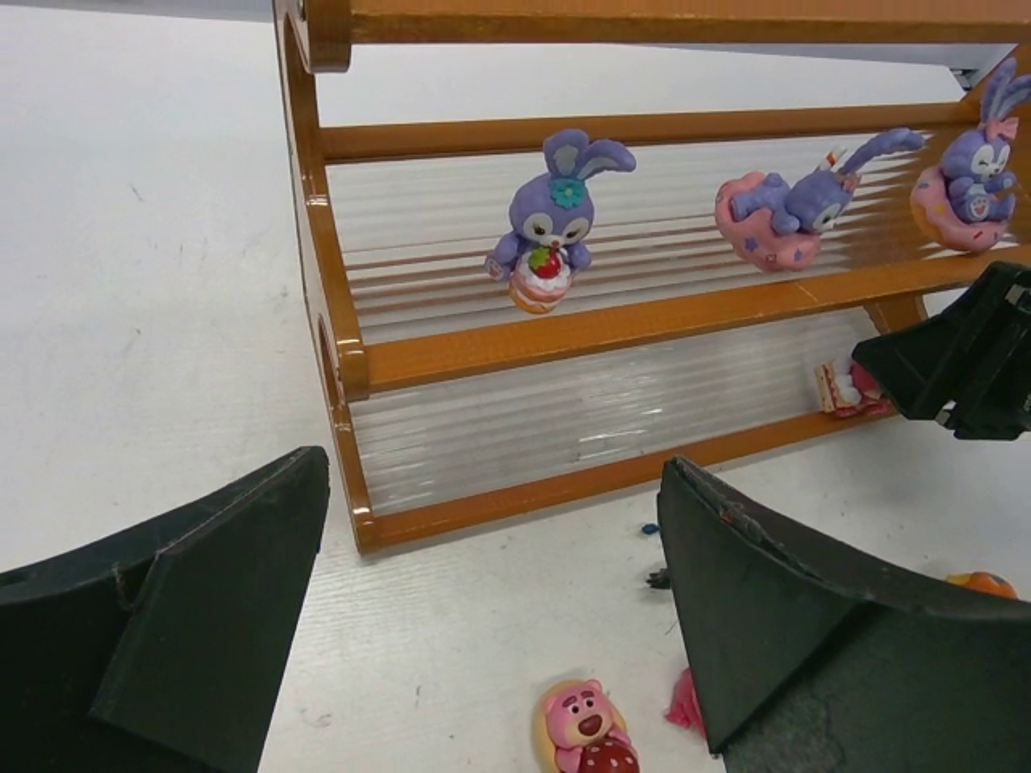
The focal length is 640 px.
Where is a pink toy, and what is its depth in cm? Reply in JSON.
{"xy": [582, 736], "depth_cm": 33.6}
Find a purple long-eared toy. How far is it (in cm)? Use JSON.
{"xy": [538, 256], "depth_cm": 27.2}
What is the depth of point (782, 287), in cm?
33.2
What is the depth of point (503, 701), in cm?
36.8
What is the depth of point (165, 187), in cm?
45.6
